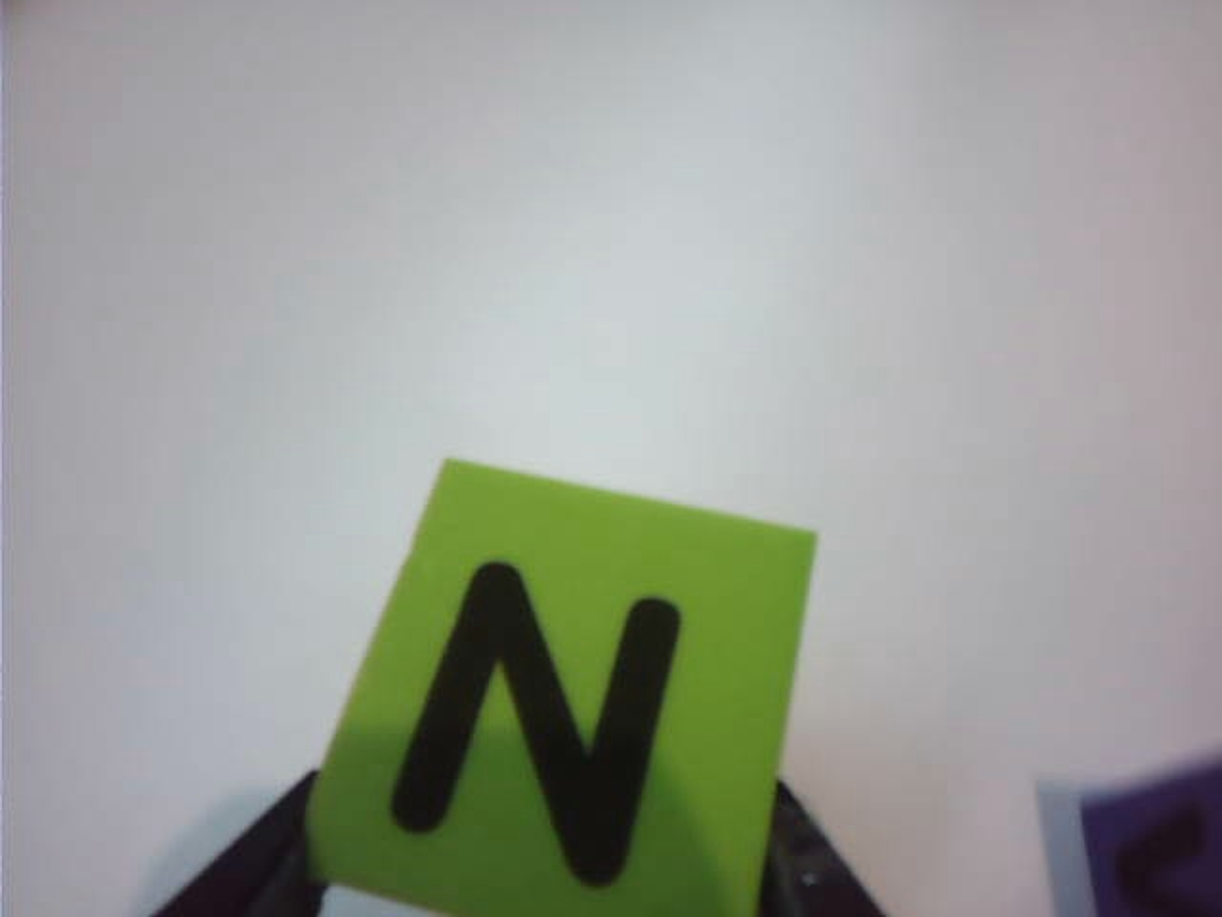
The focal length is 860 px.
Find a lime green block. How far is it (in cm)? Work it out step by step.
Pixel: (571, 688)
Endpoints: (361, 670), (779, 751)
Apparent size = √((779 − 361)² + (751 − 670)²) = 426 px
True size ≈ 4.6 cm
Distance = focal length × true size ÷ apparent size = 860 × 4.6 ÷ 426 = 9.3 cm
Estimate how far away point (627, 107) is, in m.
0.243
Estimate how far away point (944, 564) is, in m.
0.183
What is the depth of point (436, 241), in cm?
22.4
